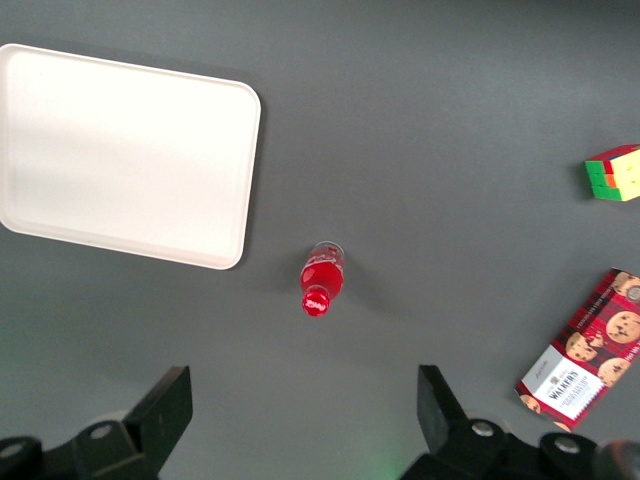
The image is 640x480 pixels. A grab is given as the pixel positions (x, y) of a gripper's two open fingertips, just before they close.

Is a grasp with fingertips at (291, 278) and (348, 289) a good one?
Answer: Yes

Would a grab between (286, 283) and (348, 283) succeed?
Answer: Yes

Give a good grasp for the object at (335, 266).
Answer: [[296, 284], [341, 292]]

